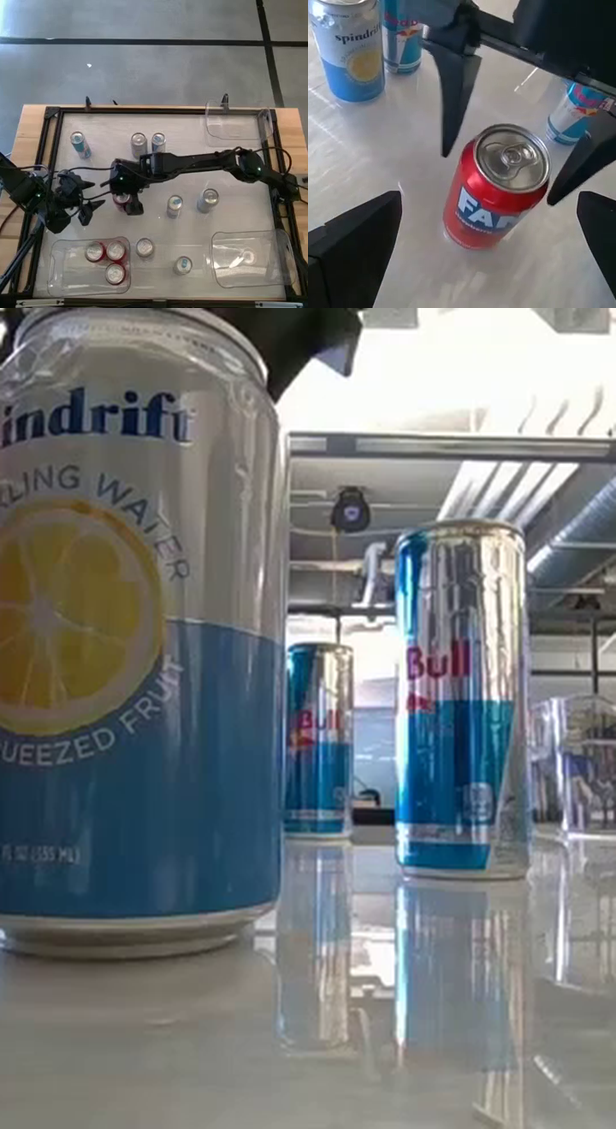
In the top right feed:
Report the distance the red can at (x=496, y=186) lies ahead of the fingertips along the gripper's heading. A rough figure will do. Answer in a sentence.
The gripper's remaining advance to be level with the red can at (x=496, y=186) is 61 mm.
